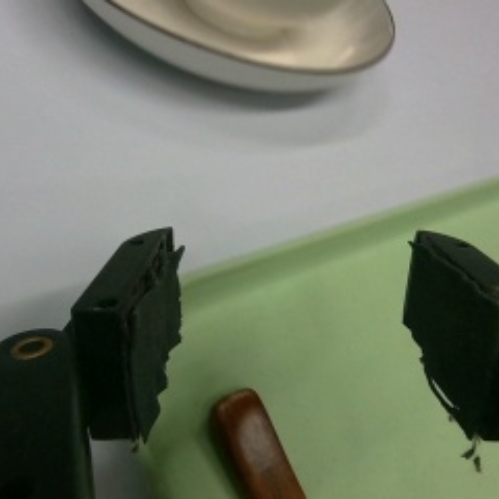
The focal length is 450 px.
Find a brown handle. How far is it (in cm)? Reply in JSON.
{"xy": [244, 429], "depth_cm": 11.9}
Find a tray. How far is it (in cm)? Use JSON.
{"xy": [296, 333], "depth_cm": 15.0}
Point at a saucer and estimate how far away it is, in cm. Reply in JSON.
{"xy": [327, 40], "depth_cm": 24.7}
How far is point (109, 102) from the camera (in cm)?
18.8
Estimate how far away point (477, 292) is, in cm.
7.7
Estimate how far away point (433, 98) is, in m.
0.283
